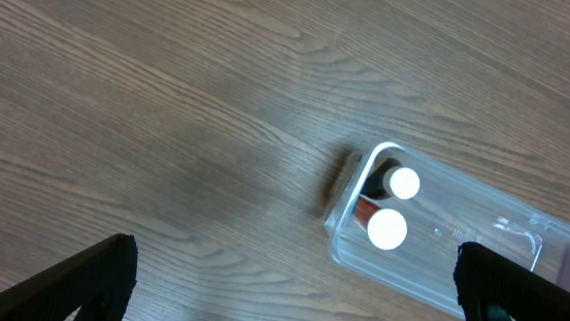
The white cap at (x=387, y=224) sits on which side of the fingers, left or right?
right
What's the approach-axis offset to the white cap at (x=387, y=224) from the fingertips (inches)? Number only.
6.0
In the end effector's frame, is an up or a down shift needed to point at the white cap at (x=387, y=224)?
down
